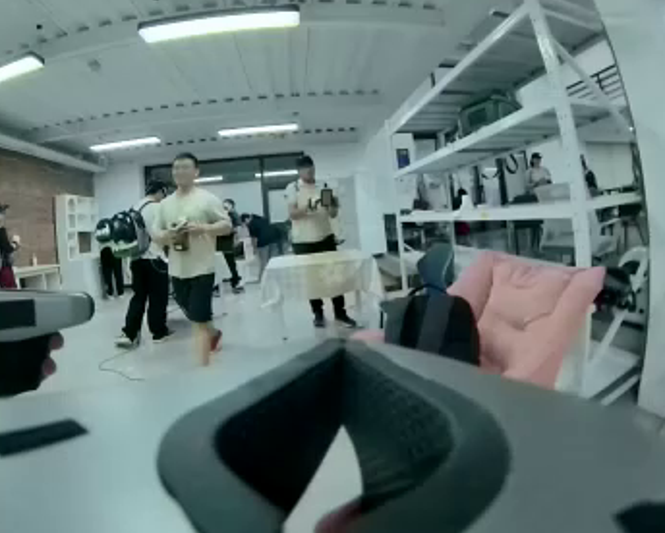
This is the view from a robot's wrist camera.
distance from camera to the spot at pixel (290, 342) (metres)? Return JSON. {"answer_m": 2.68}
distance from camera to the spot at pixel (155, 82) (metres)? Return JSON. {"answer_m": 2.71}
how about the spot at pixel (517, 211), is it farther than 0.61 meters from the camera
Return JSON. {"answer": true}
Checking: how far is the spot at pixel (522, 124) from the spot at pixel (517, 211) (metres)? Return JSON. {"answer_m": 0.45}
Find the depth of the spot at pixel (515, 286). (Unit: metres) Return JSON. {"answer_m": 0.94}
I'm trying to tell which is farther from the camera, the spot at pixel (304, 141) or the spot at pixel (115, 385). Return JSON. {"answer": "spot at pixel (304, 141)"}
